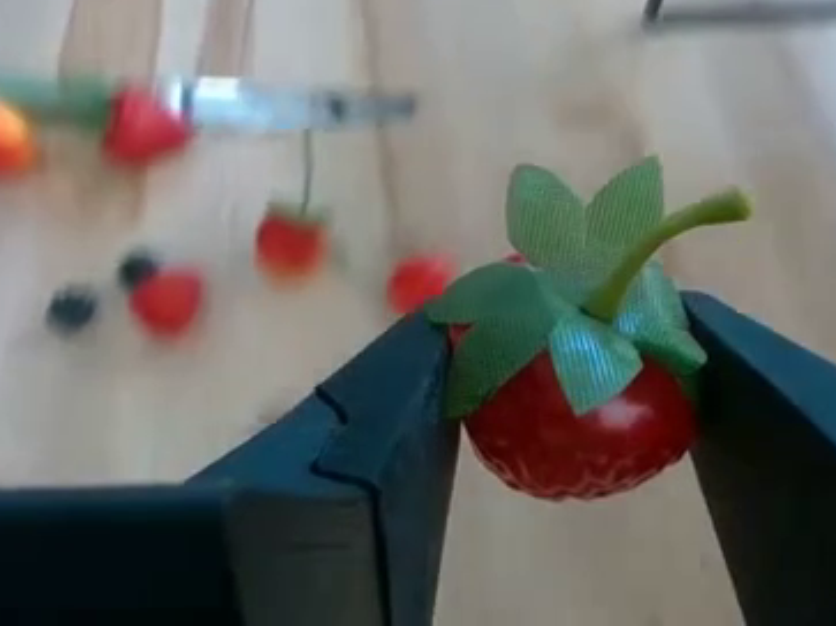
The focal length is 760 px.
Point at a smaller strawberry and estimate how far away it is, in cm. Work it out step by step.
Location: (420, 277)
Edge pixels: (388, 299), (447, 260)
Apparent size = √((447 - 388)² + (299 - 260)²) = 71 px
Physical size ≈ 2.7 cm
Depth = focal length × physical size / apparent size = 760 × 2.7 / 71 = 28.9 cm
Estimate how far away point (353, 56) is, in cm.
35.8
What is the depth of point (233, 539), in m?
0.04
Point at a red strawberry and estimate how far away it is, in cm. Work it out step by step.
Location: (150, 132)
Edge pixels: (116, 160), (162, 106)
Apparent size = √((162 - 116)² + (160 - 106)²) = 71 px
Physical size ≈ 2.9 cm
Depth = focal length × physical size / apparent size = 760 × 2.9 / 71 = 31.0 cm
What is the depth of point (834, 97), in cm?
37.8
